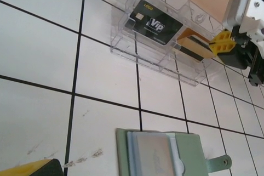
Sideways, where's the tan card at (x=156, y=169) compared to the fingertips? Reply in plain English.

Approximately 0.011 m left.

In the direction the fingers point, how far is the tan card at (x=156, y=169) ahead of the jaws? Reply in plain English.

About 0.139 m, forward only.

